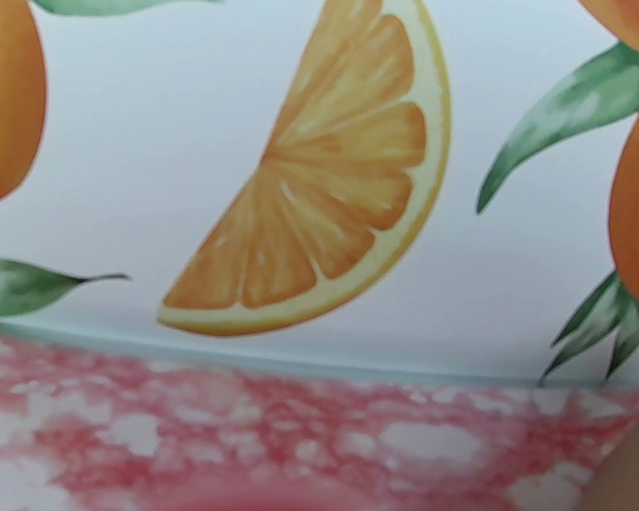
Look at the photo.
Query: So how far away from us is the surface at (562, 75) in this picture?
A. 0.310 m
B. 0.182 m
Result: A
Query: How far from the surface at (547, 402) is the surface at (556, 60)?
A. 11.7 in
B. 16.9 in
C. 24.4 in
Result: A
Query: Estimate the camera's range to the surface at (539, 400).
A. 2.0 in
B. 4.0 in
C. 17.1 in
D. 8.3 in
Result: C
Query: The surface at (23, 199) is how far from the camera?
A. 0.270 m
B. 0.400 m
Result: B
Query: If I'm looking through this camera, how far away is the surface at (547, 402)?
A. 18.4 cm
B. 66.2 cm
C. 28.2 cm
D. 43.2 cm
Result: D
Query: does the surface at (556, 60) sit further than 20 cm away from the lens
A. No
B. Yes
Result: B
